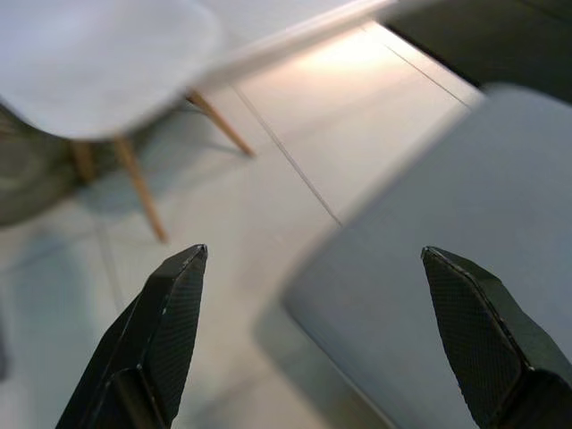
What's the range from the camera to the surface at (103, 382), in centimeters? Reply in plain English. Roughly 6.4 centimeters.
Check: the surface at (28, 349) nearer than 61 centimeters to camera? No
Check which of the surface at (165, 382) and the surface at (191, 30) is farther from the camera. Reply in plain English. The farther one is the surface at (191, 30).
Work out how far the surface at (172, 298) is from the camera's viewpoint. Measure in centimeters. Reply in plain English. Around 8.3 centimeters.
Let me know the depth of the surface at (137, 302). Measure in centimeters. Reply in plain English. 8.1 centimeters or so.
